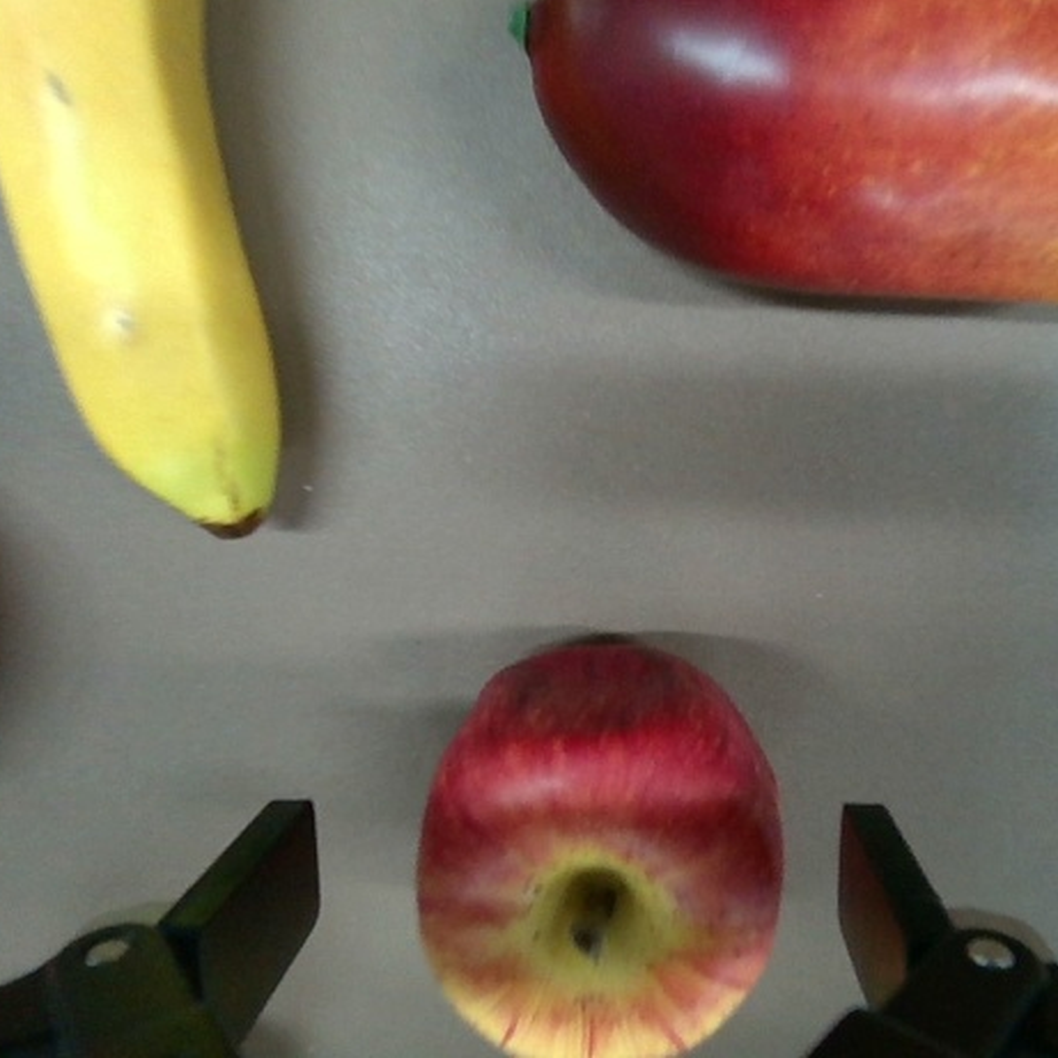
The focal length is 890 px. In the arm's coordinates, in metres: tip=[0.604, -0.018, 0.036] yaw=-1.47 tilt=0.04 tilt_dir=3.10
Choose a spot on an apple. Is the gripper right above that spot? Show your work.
Apple: pixel (604, 845)
Where the gripper would land: (578, 853)
Gap right in the picture ≈ 0.006 m
Gap up in the picture ≈ 0.012 m
Picture right, in the arm's axes = (cos(yaw), sin(yaw)) = (cos(-1.47), sin(-1.47)) = (0.101, -0.995)
Picture up, in the arm's axes = (-sin(yaw), cos(yaw)) = (0.995, 0.101)
Move = gap right × picture right + gap up × picture up = 0.006 × (0.101, -0.995) + 0.012 × (0.995, 0.101) = (0.013, -0.005) m
Goal = tip + move = (0.604, -0.018) + (0.013, -0.005) = (0.617, -0.023) m
Length of the move = √(0.013² + (-0.005)²) = 0.014 m
Lined up (within 0.02 m)? 0.014 < 0.02, so yes
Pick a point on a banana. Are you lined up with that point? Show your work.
Banana: pixel (83, 47)
Where the gripper would land: (578, 853)
Gap right in the picture ≈ -0.077 m
Gap up in the picture ≈ 0.142 m
Picture right, in the arm's axes = (cos(yaw), sin(yaw)) = (cos(-1.47), sin(-1.47)) = (0.101, -0.995)
Picture up, in the arm's axes = (-sin(yaw), cos(yaw)) = (0.995, 0.101)
Move = gap right × picture right + gap up × picture up = -0.077 × (0.101, -0.995) + 0.142 × (0.995, 0.101) = (0.134, 0.091) m
Goal = tip + move = (0.604, -0.018) + (0.134, 0.091) = (0.738, 0.073) m
Length of the move = √(0.134² + 0.091²) = 0.162 m
Lined up (within 0.02 m)? 0.162 ≥ 0.02, so no
